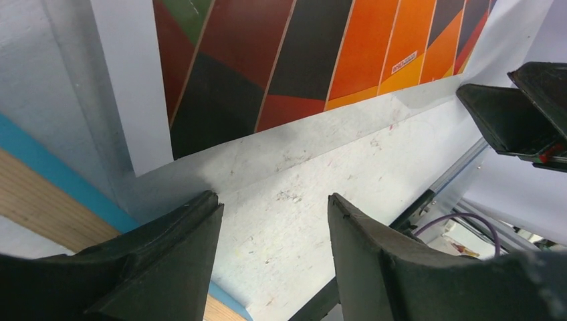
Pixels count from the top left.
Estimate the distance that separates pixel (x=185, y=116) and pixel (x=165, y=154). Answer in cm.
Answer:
1.8 centimeters
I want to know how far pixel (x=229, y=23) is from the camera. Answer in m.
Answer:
0.105 meters
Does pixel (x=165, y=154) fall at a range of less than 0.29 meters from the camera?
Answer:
Yes
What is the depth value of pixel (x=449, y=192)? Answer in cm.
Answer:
54.5 centimeters
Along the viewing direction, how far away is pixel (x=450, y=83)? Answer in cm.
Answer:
26.3 centimeters
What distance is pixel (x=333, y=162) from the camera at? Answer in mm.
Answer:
213 millimeters
